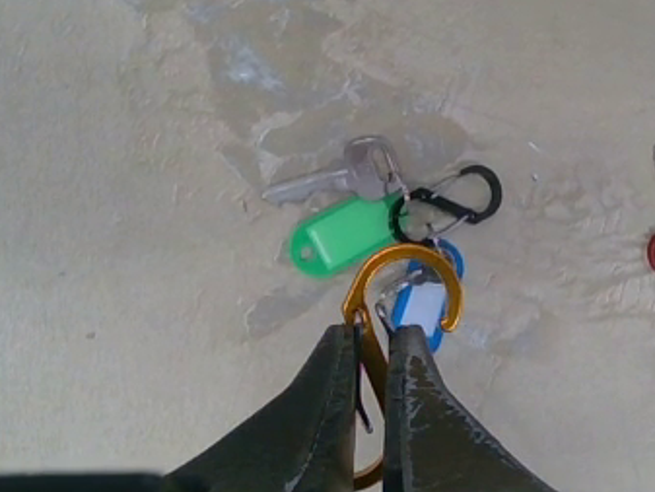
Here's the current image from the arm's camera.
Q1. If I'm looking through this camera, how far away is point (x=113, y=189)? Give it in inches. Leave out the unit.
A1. 10.7

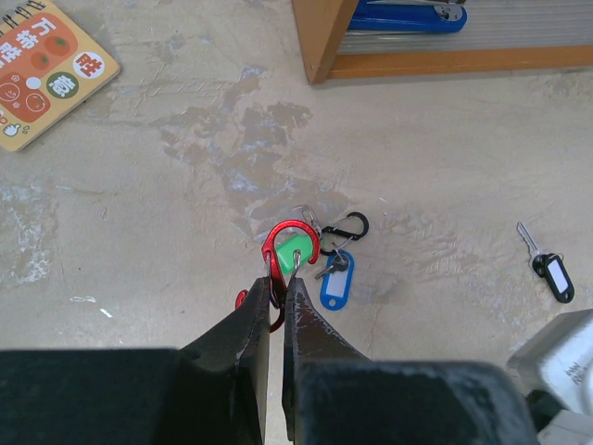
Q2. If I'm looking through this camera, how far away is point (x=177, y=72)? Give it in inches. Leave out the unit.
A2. 11.9

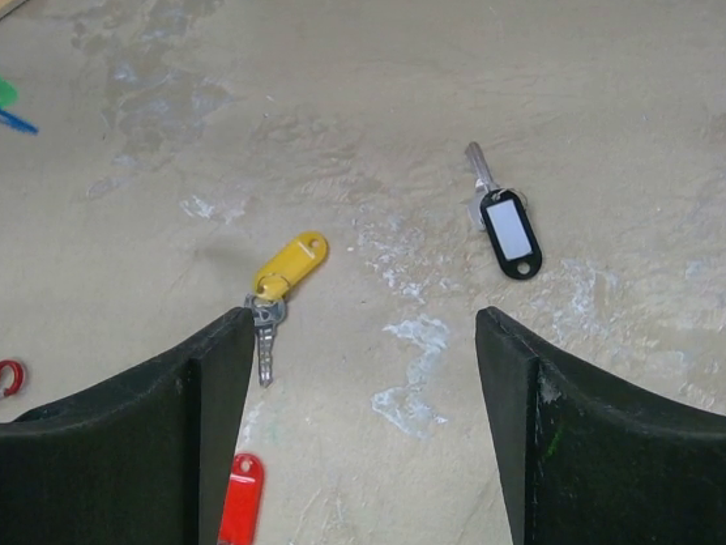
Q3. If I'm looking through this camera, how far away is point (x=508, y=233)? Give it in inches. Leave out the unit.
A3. 10.3

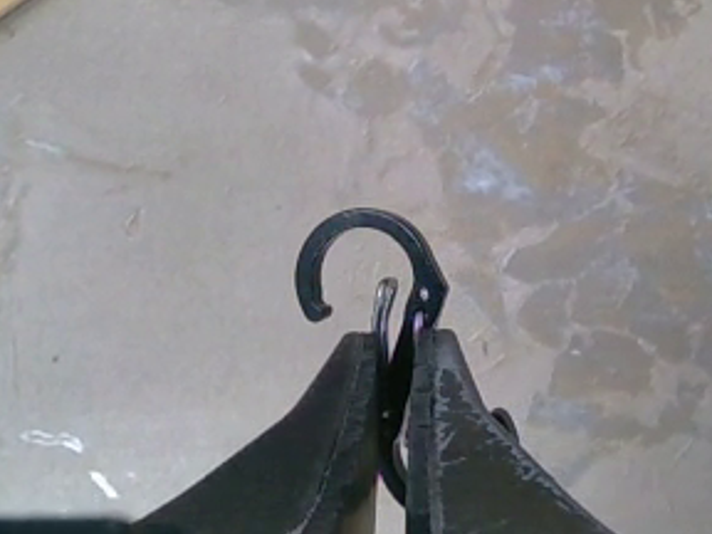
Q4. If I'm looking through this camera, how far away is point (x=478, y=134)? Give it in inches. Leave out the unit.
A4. 11.3

